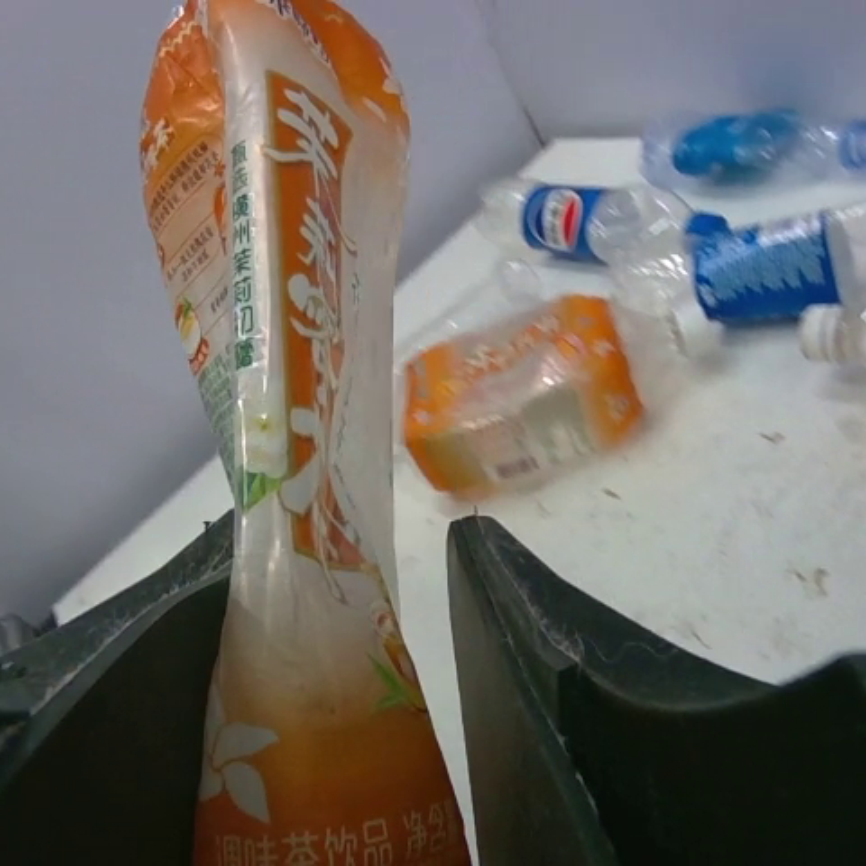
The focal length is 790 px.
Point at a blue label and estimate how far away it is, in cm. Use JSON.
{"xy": [762, 262], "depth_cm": 45.0}
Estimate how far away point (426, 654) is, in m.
0.450
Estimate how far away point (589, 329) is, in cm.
46.8
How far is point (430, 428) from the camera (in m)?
0.486
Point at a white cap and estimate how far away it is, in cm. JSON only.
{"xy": [693, 329], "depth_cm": 46.4}
